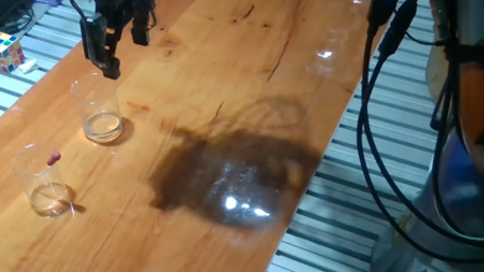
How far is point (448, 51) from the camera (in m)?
0.525
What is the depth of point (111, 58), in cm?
77.6
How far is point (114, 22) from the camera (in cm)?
75.9
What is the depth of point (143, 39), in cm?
85.7
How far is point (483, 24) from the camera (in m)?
0.476
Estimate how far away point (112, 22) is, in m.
0.755
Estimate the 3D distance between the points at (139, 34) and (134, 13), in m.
0.059
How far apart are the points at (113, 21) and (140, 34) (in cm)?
10.1
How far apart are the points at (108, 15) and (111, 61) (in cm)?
6.7
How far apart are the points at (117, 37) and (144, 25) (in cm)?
8.6
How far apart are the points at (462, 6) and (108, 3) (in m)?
0.425
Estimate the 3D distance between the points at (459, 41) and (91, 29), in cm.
43.8
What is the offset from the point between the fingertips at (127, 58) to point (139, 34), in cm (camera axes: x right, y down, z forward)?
1.7, -4.0, 1.4
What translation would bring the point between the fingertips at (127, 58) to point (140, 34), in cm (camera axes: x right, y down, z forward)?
1.9, -4.0, 1.3
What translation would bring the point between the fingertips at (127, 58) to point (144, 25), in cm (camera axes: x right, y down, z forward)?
2.6, -4.9, -0.3
